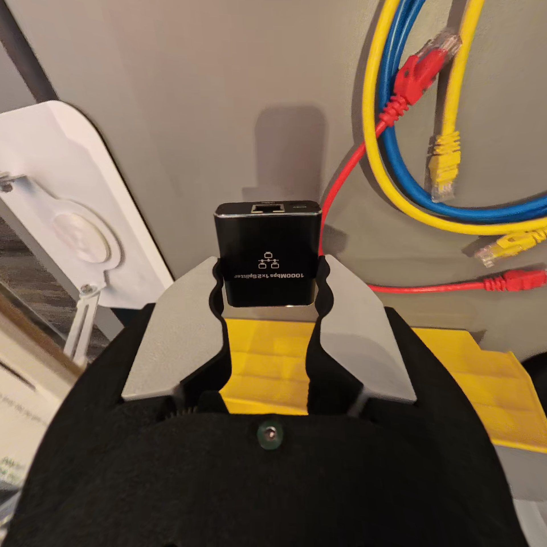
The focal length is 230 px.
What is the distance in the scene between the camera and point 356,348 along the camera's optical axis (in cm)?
7.3

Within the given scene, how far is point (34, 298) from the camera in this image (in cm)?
192.8

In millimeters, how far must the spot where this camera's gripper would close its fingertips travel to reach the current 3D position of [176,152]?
122

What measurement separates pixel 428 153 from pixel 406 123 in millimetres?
24

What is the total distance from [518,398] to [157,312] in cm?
24.1

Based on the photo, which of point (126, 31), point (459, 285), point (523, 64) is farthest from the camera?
point (459, 285)

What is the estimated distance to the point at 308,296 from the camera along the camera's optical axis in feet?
0.44

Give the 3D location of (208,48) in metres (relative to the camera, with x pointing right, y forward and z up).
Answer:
(-0.039, 0.140, 0.137)

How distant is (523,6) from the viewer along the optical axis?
106 millimetres

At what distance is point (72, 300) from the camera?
180.3 cm

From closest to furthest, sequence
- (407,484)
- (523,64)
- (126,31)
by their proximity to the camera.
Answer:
(407,484) < (523,64) < (126,31)

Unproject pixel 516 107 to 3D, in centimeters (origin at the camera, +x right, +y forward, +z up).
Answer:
(13.4, 12.6, 9.1)

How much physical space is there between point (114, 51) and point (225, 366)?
0.21 meters

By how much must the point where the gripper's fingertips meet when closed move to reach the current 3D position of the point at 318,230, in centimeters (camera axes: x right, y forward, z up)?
(2.3, -3.1, 1.2)

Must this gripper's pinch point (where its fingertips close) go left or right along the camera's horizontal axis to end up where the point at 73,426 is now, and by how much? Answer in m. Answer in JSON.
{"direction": "left", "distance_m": 0.045}

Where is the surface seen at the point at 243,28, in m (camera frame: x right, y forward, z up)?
(-0.017, 0.131, 0.140)

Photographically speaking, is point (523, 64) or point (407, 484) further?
point (523, 64)

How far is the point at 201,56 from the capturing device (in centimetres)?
14.3

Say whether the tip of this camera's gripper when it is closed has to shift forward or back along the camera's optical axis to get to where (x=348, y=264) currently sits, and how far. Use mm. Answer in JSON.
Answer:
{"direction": "forward", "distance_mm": 65}

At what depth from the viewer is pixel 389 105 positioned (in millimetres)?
123

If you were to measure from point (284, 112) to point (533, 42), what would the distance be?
12.6 centimetres

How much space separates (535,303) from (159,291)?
37.4 cm

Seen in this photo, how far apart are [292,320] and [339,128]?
0.635ft

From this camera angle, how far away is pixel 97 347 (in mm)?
2261

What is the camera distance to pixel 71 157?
0.660ft

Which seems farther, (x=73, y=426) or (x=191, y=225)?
(x=191, y=225)

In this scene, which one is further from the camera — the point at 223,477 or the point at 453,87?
the point at 453,87
